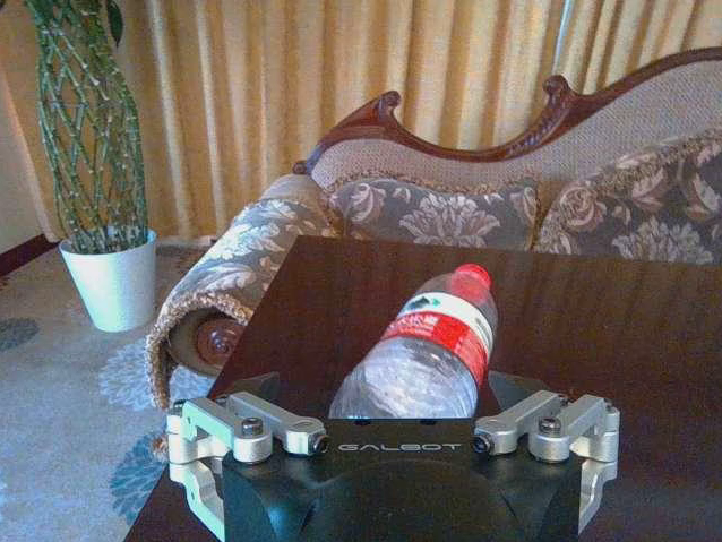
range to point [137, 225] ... 170.7 centimetres
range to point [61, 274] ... 213.1 centimetres
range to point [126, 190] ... 161.3 centimetres
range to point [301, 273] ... 45.0 centimetres
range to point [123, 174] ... 159.0 centimetres
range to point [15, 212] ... 216.9 centimetres
